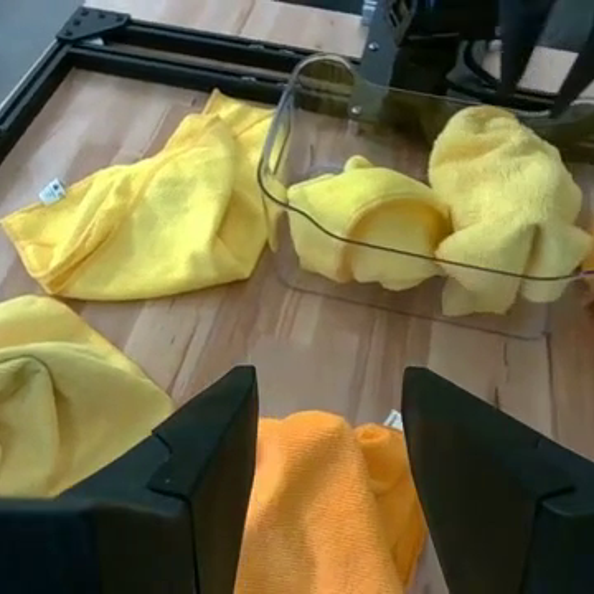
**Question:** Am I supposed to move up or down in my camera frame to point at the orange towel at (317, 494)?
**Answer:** Down

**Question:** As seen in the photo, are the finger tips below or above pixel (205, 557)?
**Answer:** Above

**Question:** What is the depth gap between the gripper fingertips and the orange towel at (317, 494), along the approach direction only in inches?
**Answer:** About 5.2 in

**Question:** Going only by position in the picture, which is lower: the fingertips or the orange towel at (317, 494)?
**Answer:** The orange towel at (317, 494)

